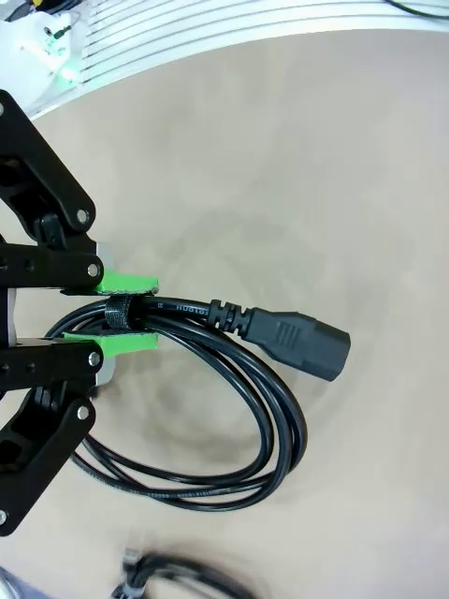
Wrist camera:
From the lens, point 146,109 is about 22.5 cm away.
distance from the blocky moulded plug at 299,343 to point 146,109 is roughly 20.7 cm
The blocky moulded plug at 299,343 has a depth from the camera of 12.9 cm.
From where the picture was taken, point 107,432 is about 24.0 cm away.
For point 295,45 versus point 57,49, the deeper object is point 57,49.
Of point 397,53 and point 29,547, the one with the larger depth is point 29,547.
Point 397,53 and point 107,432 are 35.7 cm apart.
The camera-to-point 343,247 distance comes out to 18.6 cm.
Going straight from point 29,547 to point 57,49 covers 74.1 cm.
